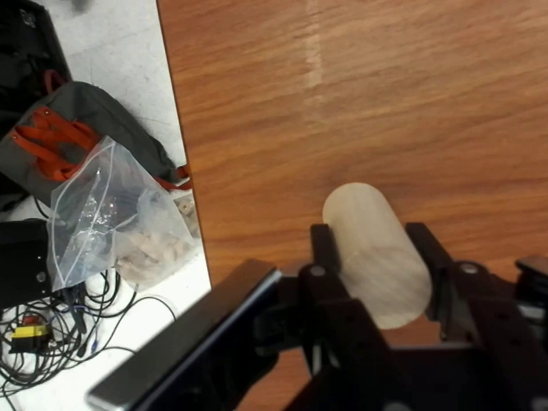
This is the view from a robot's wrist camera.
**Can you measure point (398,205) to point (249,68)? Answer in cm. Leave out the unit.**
10

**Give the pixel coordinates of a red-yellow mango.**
No red-yellow mango in view.

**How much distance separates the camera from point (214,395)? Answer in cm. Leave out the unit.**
9

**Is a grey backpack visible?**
Yes.

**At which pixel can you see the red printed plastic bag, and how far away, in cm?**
No red printed plastic bag in view.

